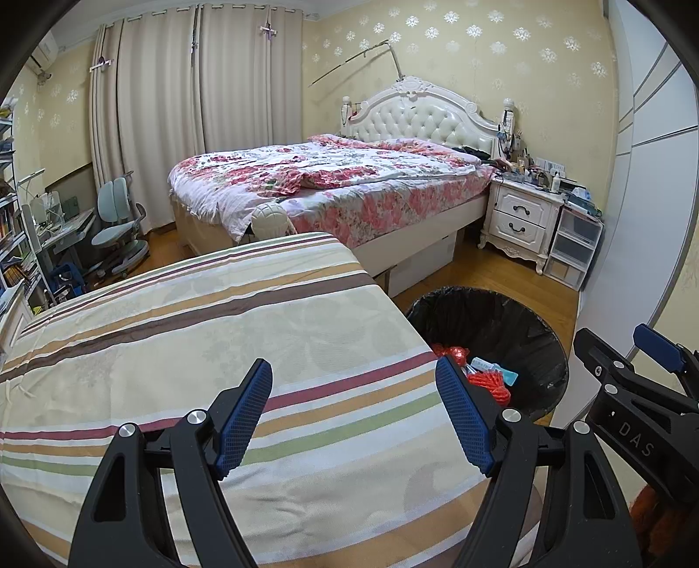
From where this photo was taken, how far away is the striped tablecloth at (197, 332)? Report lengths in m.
0.255
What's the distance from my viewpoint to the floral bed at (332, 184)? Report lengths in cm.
79.2
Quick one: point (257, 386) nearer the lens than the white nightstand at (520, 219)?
yes
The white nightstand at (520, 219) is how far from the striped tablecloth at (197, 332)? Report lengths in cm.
184.6
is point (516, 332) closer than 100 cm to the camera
yes
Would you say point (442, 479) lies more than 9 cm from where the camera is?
yes
